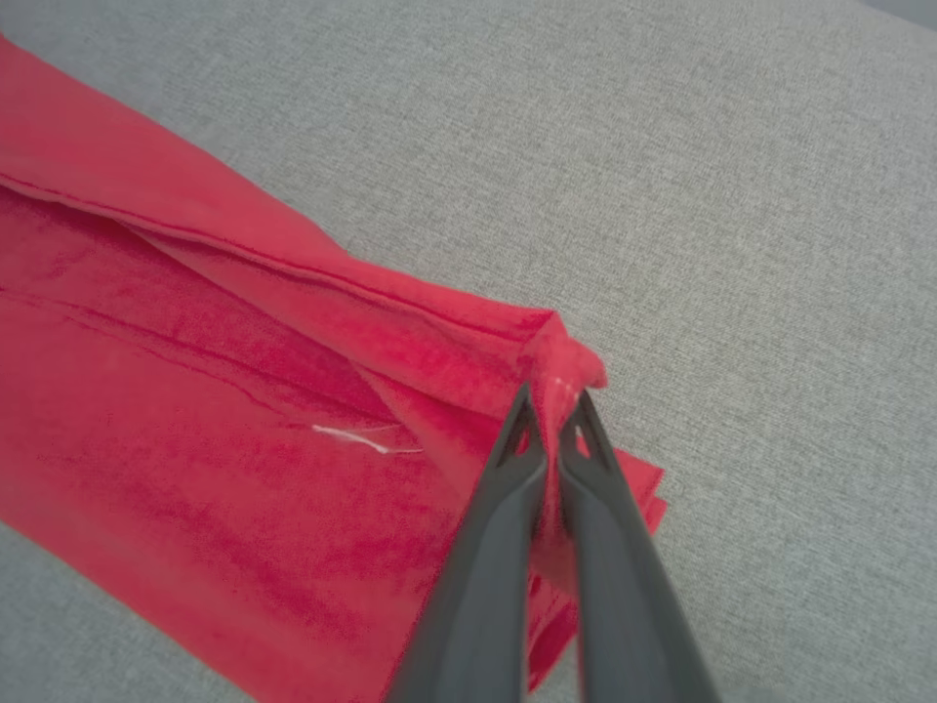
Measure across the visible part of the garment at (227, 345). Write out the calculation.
Actual size ≈ 15.0 cm
Edges: (100, 587), (297, 213)
Size in pixels = √((297 − 100)² + (587 − 213)²) = 423 px
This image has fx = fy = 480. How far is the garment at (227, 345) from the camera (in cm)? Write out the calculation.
Depth = focal length × actual size ÷ size in pixels = 480 × 15.0 ÷ 423 = 17.0 cm
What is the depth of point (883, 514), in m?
0.16
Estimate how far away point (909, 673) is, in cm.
14.8
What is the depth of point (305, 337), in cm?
17.3
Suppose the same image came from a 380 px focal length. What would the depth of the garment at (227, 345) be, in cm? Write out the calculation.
Depth = focal length × actual size ÷ size in pixels = 380 × 15.0 ÷ 423 = 13.5 cm
